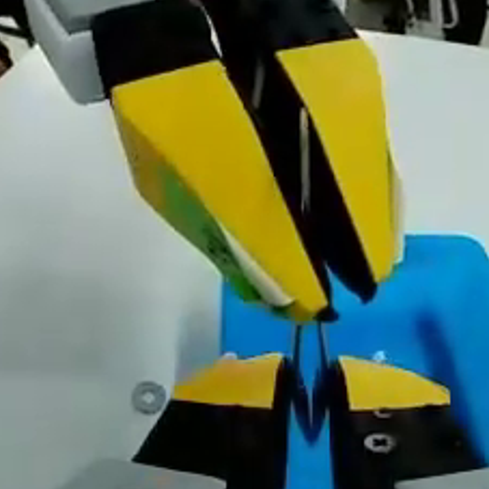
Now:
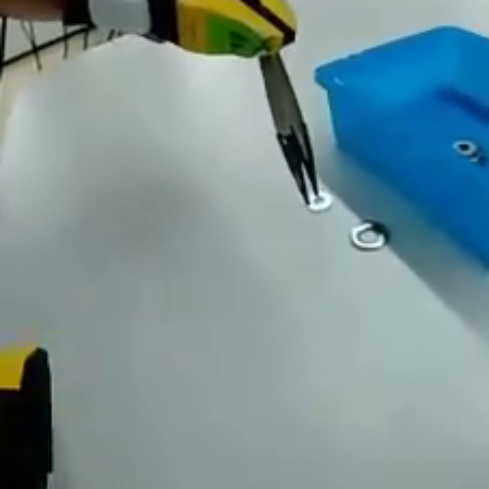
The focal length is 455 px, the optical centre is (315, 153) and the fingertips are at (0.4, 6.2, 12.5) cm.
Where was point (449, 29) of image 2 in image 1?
[475, 238]
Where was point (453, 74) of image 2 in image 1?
[448, 300]
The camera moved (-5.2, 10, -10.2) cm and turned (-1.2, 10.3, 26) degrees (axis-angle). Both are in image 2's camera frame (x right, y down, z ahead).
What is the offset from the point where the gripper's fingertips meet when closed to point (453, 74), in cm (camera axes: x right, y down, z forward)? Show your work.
In image 1: (448, 300)
Lens distortion: large, but it has little effect on this depth
With the camera's turn undone = (448, 300) rotated by (1.2, -10.3, -26) degrees = (411, 232)
Shift in y = 232 - 74 = 158 px
Pixels from centre = 232 - 153 = 79 px
Depth = (focal length * move down - pixels from centre * move ahead) / shift = (455 * 10 - 79 * (-10.2)) / 158 = (4550 - (-805.8)) / 158 = 5355.8 / 158 = 33.9 cm
Right of the camera ≈ 10.8 cm
Down from the camera ≈ -6.1 cm
Offset = (right, down, depth) - fingertips = (10.8, -6.1, 33.9) - (0.4, 6.2, 12.5) = (10.4, -12.3, 21.4) cm
Between the fingers? no
